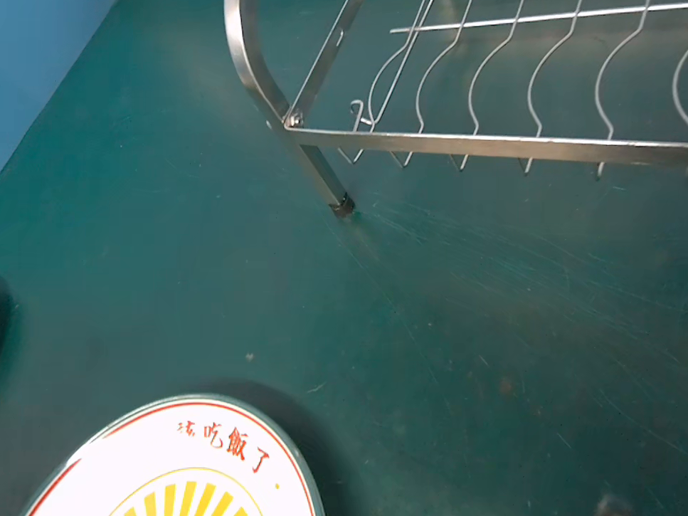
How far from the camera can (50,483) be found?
319 millimetres

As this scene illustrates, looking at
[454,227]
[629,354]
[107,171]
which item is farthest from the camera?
[107,171]

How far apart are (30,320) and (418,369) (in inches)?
15.03

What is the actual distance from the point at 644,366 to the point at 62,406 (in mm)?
402

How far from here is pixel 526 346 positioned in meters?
0.246

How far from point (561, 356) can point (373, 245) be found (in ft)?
0.437

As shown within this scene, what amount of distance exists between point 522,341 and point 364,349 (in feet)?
0.297

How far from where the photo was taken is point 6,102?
651 millimetres

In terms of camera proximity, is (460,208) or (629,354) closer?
(629,354)

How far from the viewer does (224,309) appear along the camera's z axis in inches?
13.85

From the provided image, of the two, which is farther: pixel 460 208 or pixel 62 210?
pixel 62 210

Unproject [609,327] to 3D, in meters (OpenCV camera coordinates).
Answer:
(0.133, 0.032, 0.233)

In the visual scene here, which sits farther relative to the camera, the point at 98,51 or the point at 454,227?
the point at 98,51

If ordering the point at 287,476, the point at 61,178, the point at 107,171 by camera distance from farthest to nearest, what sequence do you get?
the point at 61,178 → the point at 107,171 → the point at 287,476

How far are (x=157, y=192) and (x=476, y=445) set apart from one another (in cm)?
35.8

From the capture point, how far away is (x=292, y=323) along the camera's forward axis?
31.8cm

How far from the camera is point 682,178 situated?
0.820ft

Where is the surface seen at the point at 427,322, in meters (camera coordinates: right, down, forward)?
(0.050, 0.035, 0.276)

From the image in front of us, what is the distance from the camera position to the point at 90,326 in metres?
0.412

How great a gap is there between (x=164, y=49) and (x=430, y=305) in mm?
485

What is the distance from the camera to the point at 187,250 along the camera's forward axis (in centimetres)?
40.2

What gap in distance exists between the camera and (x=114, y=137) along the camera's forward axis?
1.782ft

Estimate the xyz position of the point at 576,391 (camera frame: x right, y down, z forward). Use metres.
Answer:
(0.114, 0.061, 0.226)
